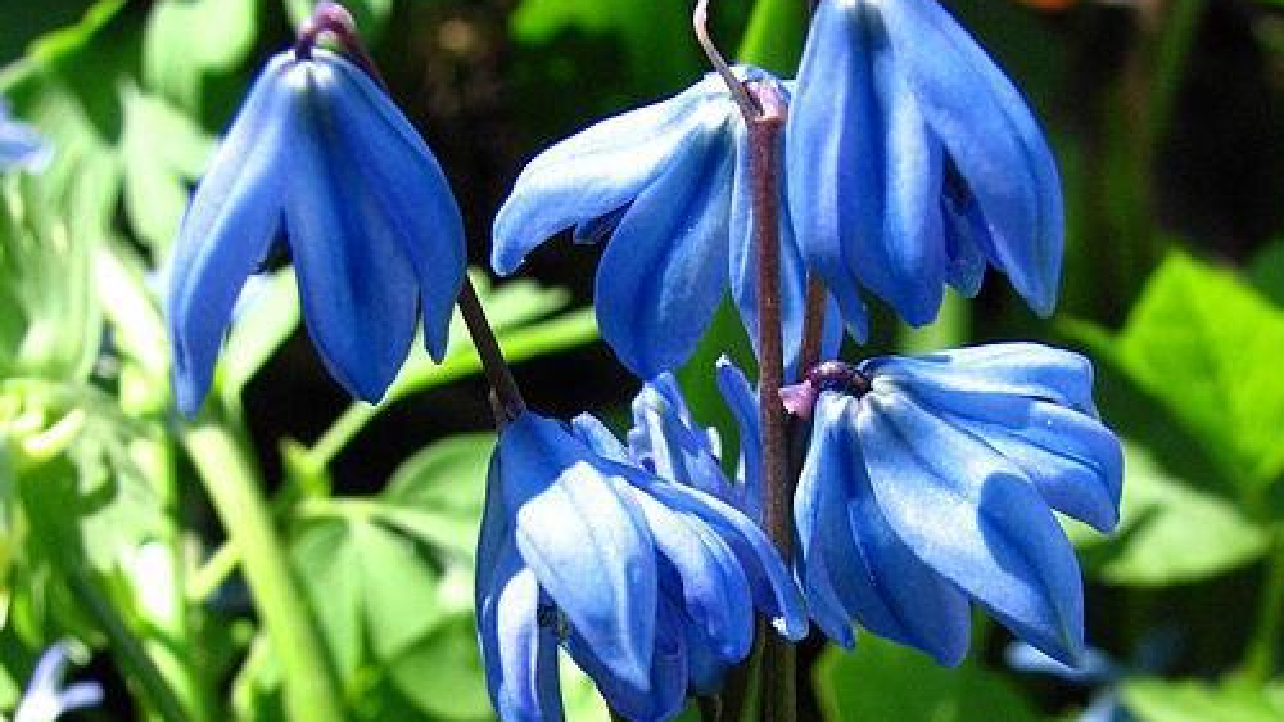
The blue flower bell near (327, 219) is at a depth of 14 cm.
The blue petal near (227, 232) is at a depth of 14 cm.
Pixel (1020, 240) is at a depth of 14 cm.
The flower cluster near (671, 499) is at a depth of 14 cm.
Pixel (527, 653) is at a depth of 14 cm.
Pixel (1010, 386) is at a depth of 15 cm.
